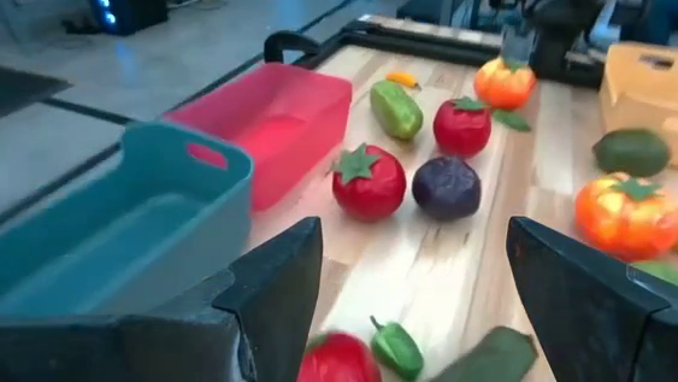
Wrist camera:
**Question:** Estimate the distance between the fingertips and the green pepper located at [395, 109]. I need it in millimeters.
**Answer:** Distance is 367 mm.

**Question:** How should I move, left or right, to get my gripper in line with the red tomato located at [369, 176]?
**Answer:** From what I can see, left.

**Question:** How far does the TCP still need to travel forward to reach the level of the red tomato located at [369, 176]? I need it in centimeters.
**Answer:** Around 21.1 cm forward.

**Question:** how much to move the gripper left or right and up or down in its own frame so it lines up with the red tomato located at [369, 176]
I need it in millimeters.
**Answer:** To line the gripper up with the red tomato located at [369, 176] in its own frame, it should move 20 mm to the left and 63 mm down.

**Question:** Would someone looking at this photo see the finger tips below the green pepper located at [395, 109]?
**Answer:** Yes.

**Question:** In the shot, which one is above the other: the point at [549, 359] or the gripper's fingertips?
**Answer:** The gripper's fingertips appear above the point at [549, 359] in the shot.

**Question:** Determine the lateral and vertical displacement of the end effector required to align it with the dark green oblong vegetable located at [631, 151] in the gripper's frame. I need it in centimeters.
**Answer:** Shift 26.4 cm to the right and 7.1 cm down.

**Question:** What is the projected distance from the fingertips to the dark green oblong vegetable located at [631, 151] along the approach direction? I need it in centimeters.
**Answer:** About 30.9 cm, forward only.

